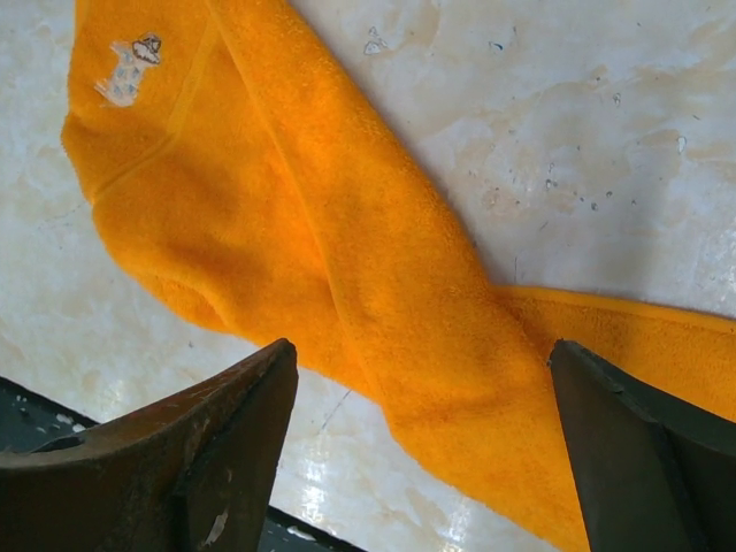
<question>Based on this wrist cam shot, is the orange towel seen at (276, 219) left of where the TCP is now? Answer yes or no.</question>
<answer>yes</answer>
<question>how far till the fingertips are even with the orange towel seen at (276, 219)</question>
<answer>~107 millimeters</answer>
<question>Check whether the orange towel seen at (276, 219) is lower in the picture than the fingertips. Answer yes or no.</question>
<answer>no</answer>
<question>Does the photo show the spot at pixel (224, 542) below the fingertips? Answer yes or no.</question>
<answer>yes</answer>
